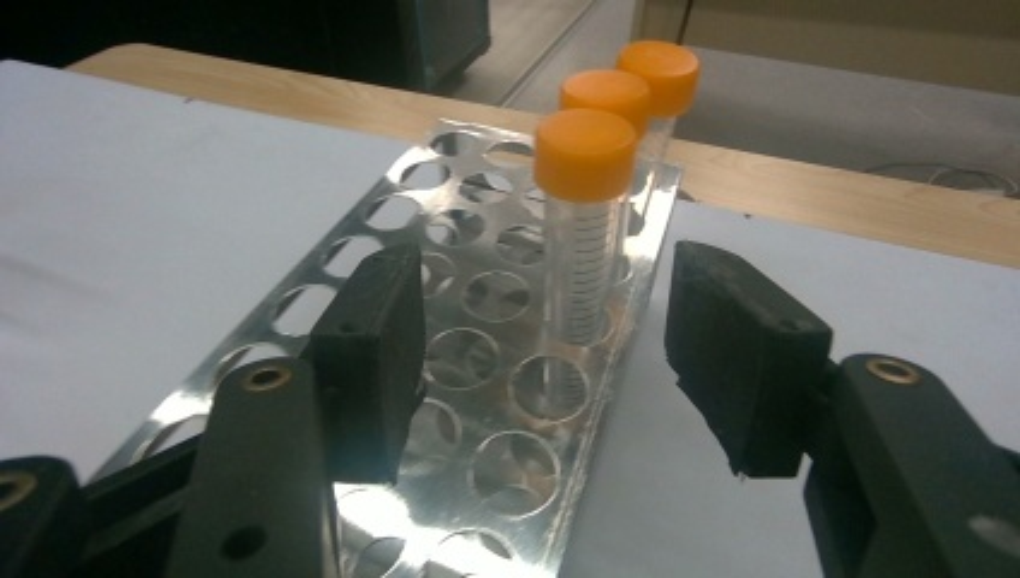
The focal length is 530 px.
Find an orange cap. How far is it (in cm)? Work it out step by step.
Position in the image: (660, 61)
Edge pixels: (618, 68), (693, 87)
Apparent size = √((693 - 618)² + (87 - 68)²) = 77 px
Actual size ≈ 1.9 cm
Distance = focal length · actual size / apparent size = 530 · 1.9 / 77 = 13.1 cm
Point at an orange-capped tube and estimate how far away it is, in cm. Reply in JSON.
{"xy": [585, 138], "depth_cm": 10.5}
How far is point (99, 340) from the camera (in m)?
0.233
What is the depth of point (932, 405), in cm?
6.2
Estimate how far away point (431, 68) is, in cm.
158.6
